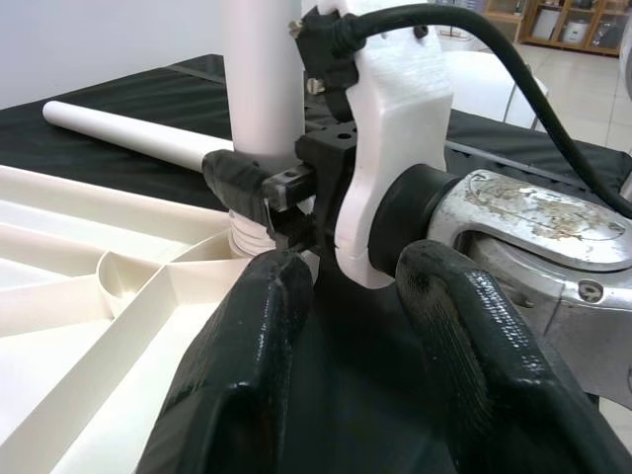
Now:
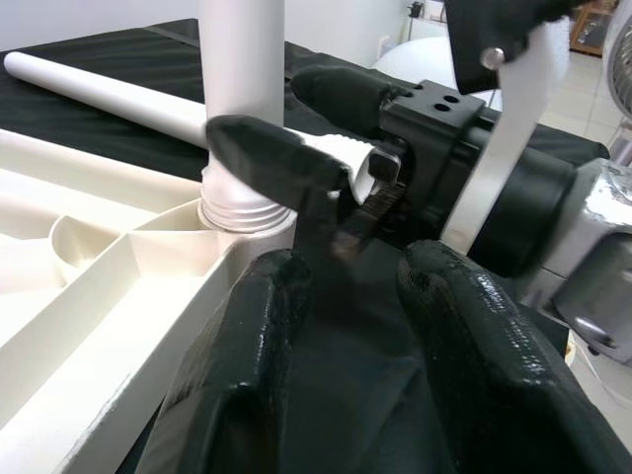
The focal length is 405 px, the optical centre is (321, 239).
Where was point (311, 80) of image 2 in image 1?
moved
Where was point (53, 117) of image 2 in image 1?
[90, 159]
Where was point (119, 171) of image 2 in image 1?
[155, 207]
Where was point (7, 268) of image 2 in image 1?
[62, 303]
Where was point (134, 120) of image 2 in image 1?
[163, 157]
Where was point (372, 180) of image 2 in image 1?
moved
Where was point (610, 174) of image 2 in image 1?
moved
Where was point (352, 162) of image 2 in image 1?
moved
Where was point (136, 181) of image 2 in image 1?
[171, 215]
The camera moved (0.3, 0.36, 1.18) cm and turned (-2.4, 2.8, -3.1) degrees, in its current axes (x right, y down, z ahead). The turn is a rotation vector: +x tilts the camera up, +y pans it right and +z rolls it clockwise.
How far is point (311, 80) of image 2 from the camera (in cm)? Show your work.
Same point in image 1: it moved, so can't triangulate
Estimated depth: about 18.4 cm
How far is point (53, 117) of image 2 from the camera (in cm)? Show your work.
Same point in image 1: (90, 159)
Lens distortion: small
With the camera's turn undone = (90, 159) rotated by (2.4, -2.8, 3.1) degrees = (66, 125)
Disparity in x = 66 - 53 = 13 px
Pixels from centre = 66 - 321 = -255 px
Depth = (focal length * move right - pixels from centre * move ahead) / disparity = (405 * 0.3 - (-255) * 1.18) / 13 = (121.5 - (-300.9)) / 13 = 422.4 / 13 = 32.5 cm
